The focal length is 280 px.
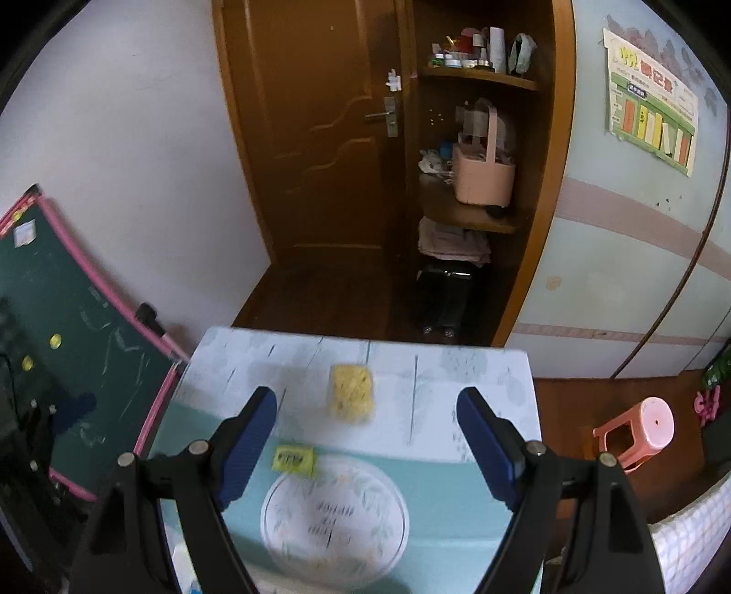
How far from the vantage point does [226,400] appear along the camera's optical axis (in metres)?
0.435

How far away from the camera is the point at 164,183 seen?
0.783 meters

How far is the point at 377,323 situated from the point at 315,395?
0.985m

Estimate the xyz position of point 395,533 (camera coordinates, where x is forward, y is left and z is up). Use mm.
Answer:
(278, -39, -284)

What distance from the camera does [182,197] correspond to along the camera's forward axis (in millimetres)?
898

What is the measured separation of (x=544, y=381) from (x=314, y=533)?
119.5 centimetres

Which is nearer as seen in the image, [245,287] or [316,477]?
[316,477]

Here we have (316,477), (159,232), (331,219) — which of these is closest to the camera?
(316,477)

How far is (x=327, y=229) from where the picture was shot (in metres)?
1.490

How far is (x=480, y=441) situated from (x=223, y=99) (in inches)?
61.81

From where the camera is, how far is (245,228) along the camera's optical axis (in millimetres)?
1386

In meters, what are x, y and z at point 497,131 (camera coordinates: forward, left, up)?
(0.578, -0.357, 0.497)

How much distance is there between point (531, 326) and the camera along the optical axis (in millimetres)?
868

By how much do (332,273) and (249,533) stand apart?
153.0cm

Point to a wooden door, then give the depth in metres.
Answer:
(320, 137), 1.104 metres

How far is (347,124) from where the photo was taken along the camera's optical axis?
1.038m

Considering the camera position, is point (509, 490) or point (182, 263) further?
point (182, 263)

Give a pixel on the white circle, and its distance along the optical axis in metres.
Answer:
(334, 517), 0.300 metres

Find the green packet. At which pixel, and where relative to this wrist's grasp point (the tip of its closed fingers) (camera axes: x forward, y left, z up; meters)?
(295, 459), offset (0.218, 0.100, -0.168)

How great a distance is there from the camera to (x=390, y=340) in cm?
132.8

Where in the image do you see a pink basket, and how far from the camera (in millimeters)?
(484,176), 681 millimeters
